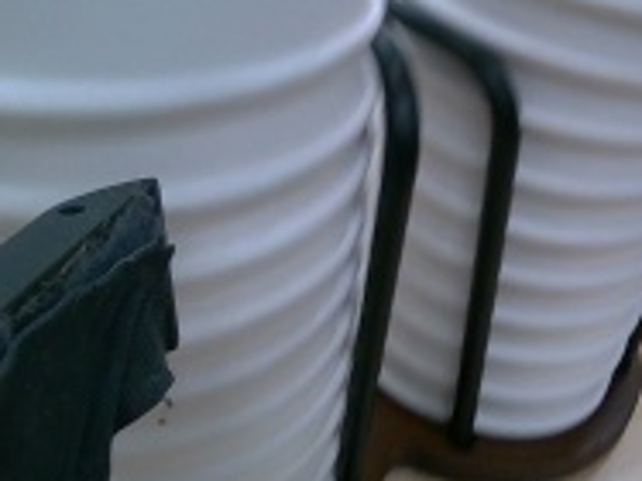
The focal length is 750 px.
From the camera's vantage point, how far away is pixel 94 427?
8.1cm

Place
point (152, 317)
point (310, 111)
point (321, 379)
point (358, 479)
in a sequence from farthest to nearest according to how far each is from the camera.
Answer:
1. point (358, 479)
2. point (321, 379)
3. point (310, 111)
4. point (152, 317)

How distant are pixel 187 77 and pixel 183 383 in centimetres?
5.4

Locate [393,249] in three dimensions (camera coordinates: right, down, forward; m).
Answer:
(0.015, 0.002, 0.148)

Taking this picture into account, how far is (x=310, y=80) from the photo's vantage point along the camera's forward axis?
0.356 feet

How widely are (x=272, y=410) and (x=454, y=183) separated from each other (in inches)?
2.53

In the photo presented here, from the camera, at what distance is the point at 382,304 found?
0.157 m

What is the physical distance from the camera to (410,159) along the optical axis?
0.136 meters

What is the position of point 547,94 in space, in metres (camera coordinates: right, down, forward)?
(0.047, -0.030, 0.147)

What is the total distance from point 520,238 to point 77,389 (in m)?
0.115

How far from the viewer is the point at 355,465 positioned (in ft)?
0.620

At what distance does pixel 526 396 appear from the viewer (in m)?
0.202

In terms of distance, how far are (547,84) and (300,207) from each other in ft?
0.201

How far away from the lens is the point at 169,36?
95 millimetres

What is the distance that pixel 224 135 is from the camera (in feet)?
0.342

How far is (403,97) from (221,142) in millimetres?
43

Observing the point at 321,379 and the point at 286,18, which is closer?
the point at 286,18

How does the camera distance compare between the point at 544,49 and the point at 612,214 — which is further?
the point at 612,214

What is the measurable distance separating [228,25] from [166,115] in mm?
14

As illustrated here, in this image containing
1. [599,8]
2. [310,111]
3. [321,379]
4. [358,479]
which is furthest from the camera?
[358,479]

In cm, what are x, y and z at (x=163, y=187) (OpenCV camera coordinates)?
(-2.0, -0.7, 10.3)

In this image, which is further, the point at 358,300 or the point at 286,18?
the point at 358,300

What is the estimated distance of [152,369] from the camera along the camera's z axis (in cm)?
9.1
